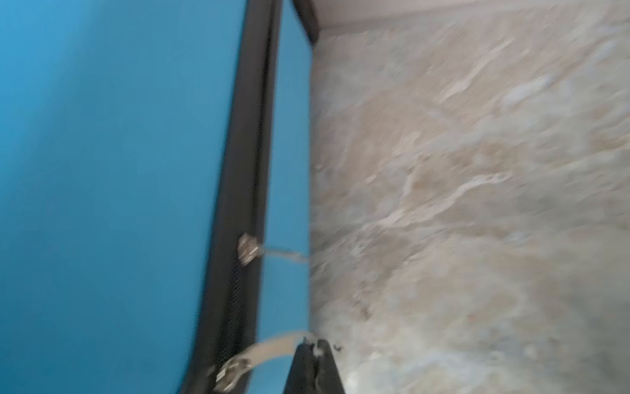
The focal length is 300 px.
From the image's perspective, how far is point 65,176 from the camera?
8.6 cm

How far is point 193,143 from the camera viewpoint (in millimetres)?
125

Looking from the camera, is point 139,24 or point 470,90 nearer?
point 139,24

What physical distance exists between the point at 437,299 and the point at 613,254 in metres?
0.096

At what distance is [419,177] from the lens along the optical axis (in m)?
0.240

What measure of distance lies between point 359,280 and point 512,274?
0.316ft

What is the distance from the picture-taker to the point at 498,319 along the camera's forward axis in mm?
180

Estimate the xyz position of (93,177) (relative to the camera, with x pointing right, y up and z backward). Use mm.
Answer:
(-70, 6, -92)

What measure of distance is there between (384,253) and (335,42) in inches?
10.10

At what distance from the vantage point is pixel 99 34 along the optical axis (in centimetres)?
10.3

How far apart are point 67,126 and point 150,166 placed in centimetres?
2.7

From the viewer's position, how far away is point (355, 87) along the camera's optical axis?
0.315 m

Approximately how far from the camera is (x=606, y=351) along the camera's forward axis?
0.156 metres

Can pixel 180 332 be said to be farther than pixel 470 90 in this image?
No

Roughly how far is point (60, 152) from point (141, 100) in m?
0.034

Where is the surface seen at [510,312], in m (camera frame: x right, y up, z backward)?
(0.114, -0.063, -0.179)

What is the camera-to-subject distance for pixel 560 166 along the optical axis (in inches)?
7.89

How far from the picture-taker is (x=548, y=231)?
18.8 cm

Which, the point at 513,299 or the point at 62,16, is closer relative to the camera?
the point at 62,16

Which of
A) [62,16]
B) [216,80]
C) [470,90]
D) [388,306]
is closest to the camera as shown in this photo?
[62,16]

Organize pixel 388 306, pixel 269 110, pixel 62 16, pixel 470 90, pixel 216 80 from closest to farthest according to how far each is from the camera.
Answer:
pixel 62 16
pixel 216 80
pixel 269 110
pixel 388 306
pixel 470 90

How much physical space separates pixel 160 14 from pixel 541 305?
0.241 meters

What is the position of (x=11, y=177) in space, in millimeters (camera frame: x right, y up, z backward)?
(-81, 5, -77)
